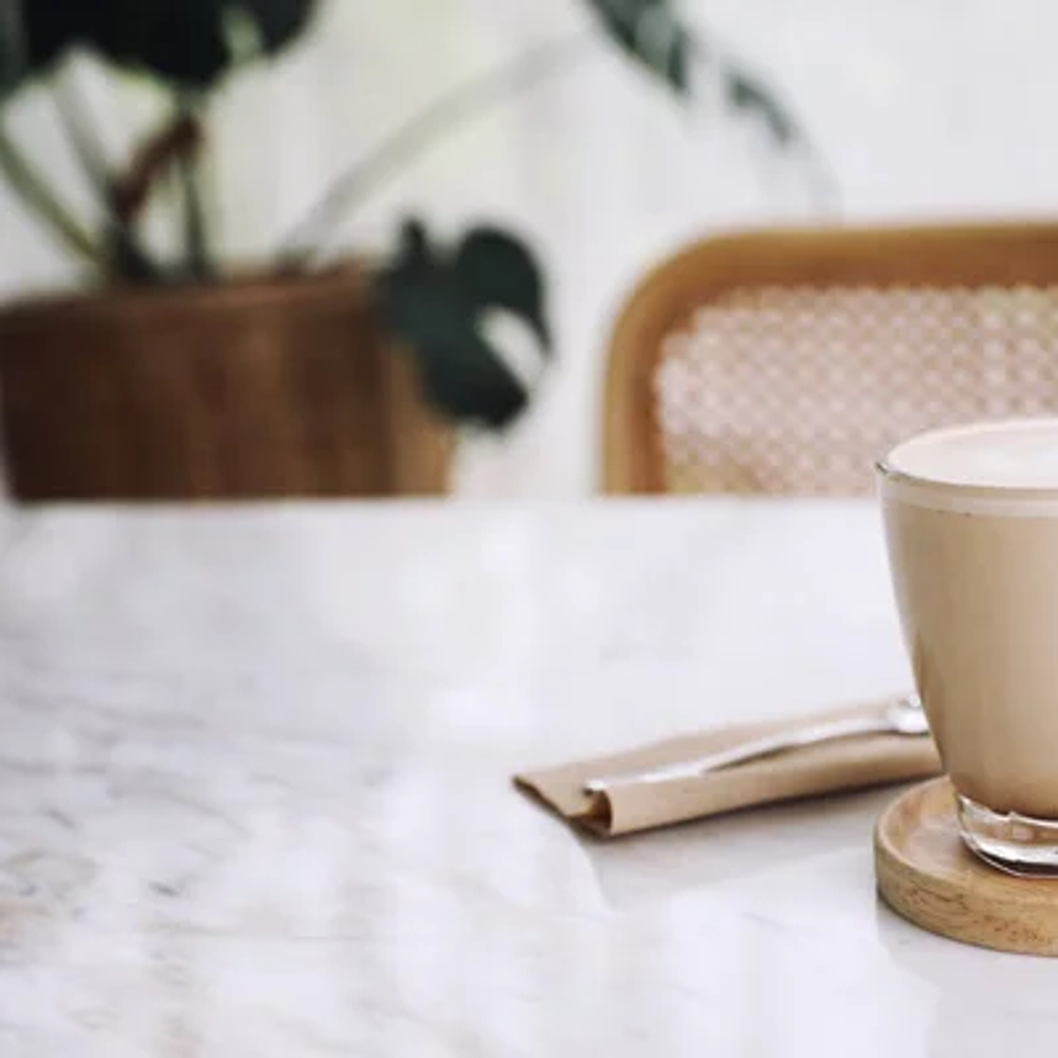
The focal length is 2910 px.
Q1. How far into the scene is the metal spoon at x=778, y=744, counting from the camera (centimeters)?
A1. 72.1 cm

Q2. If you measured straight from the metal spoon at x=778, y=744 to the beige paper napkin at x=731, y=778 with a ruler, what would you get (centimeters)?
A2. 2.2 cm

